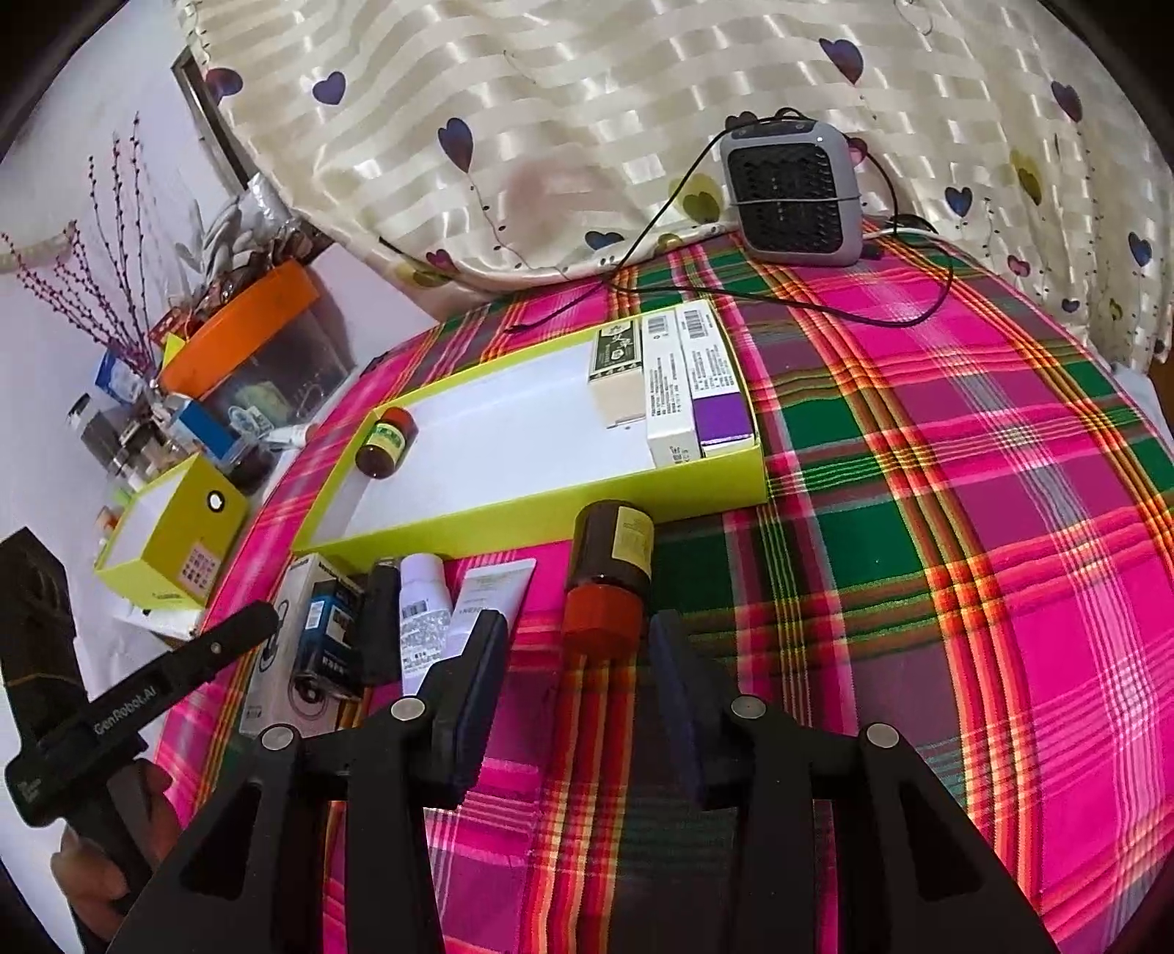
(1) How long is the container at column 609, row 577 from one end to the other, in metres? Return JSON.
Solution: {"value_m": 0.060}
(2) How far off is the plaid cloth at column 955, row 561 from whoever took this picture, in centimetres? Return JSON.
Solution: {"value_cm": 12.8}
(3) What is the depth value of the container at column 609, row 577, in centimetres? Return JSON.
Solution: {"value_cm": 15.4}
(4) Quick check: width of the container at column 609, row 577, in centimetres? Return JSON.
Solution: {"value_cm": 3.0}
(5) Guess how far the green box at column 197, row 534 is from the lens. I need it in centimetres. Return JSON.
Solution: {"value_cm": 34.4}
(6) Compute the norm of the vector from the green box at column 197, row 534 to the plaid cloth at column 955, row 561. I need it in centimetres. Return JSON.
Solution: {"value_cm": 58.6}
